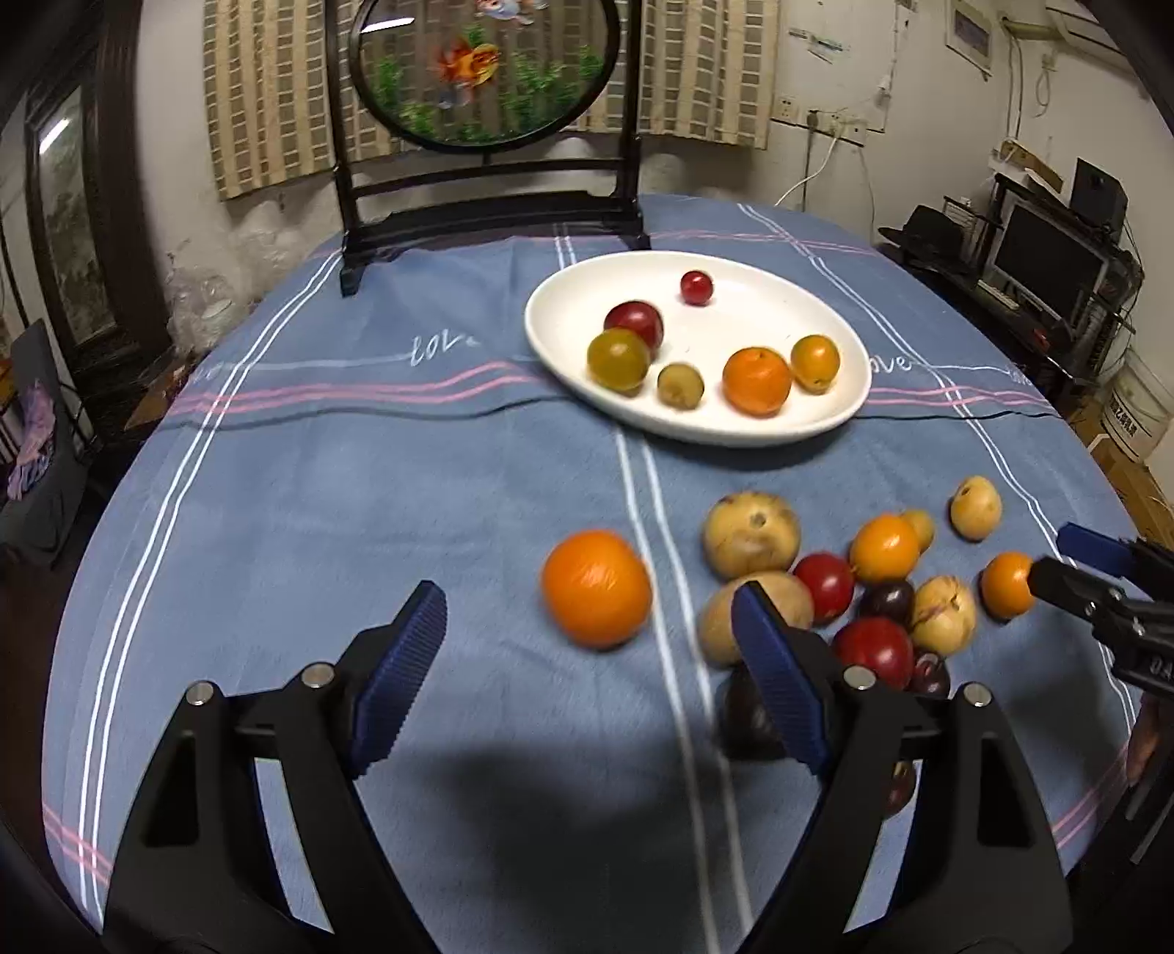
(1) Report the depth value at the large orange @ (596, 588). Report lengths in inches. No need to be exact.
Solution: ~6 inches.
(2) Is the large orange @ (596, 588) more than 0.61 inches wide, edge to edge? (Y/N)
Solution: Y.
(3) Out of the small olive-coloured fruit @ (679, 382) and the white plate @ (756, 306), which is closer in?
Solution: The small olive-coloured fruit.
